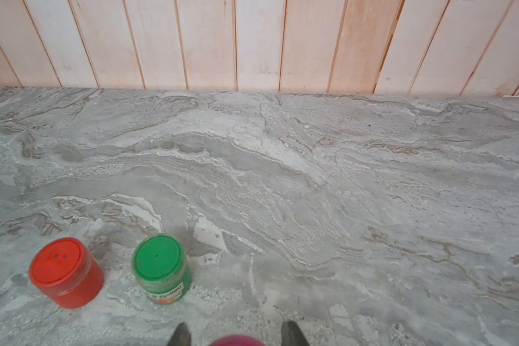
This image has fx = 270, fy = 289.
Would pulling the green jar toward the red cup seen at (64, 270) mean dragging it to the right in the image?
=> no
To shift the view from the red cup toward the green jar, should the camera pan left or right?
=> right
